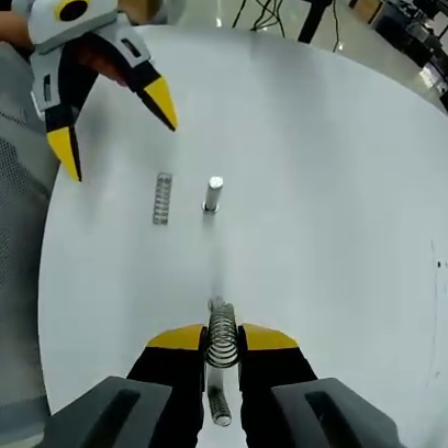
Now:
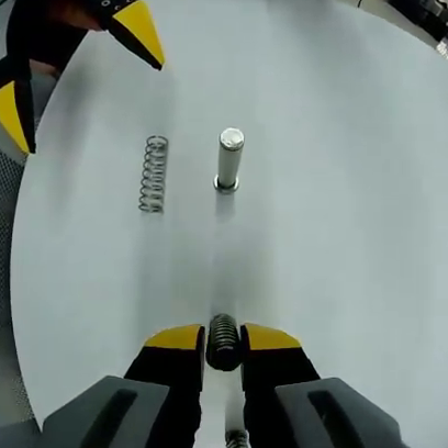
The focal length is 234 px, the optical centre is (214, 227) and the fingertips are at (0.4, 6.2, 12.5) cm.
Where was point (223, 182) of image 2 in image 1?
[208, 207]
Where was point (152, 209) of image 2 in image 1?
[160, 222]
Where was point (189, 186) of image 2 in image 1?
[186, 207]
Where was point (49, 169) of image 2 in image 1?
[78, 191]
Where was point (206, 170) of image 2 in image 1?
[197, 196]
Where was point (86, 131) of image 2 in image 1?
[108, 163]
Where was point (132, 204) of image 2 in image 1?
[146, 219]
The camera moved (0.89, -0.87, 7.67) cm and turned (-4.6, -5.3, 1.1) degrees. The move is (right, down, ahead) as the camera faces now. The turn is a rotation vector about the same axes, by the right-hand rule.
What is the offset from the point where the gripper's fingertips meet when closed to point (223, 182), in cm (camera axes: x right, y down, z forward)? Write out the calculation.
In image 1: (208, 207)
Lens distortion: small
With the camera's turn undone = (208, 207) rotated by (4.6, 5.3, -1.1) degrees = (229, 188)
Shift in x = 229 - 223 = 6 px, too small to triangulate
Depth by eye ≈ 14.2 cm
Right of the camera = (x - centre x) × depth / focal length = (223 - 214) × 14.2 / 234 = 0.5 cm
Down from the camera = (y - centre y) × depth / focal length = (182 - 227) × 14.2 / 234 = -2.7 cm
From the fingertips = (right, down, depth) - fingertips = (0.5, -2.7, 14.2) - (0.4, 6.2, 12.5) = (0.1, -8.9, 1.7) cm
Is that point where the fingertips would close? no
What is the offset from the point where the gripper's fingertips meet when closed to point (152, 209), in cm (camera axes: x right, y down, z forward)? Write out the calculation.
In image 1: (160, 222)
Lens distortion: small
With the camera's turn undone = (160, 222) rotated by (4.6, 5.3, -1.1) degrees = (182, 204)
Shift in x = 182 - 152 = 30 px
Pixels from centre = 182 - 214 = -32 px
Depth = (focal length × move right - pixels from centre × move ahead) / shift = (234 × 0.89 - (-32) × 7.67) / 30 = (208.26 - (-245.44)) / 30 = 453.7 / 30 = 15.1 cm
Right of the camera = (x - centre x) × depth / focal length = (152 - 214) × 15.1 / 234 = -4.0 cm
Down from the camera = (y - centre y) × depth / focal length = (209 - 227) × 15.1 / 234 = -1.2 cm
From the fingertips = (right, down, depth) - fingertips = (-4.0, -1.2, 15.1) - (0.4, 6.2, 12.5) = (-4.4, -7.4, 2.6) cm
Is that point where the fingertips would close? no
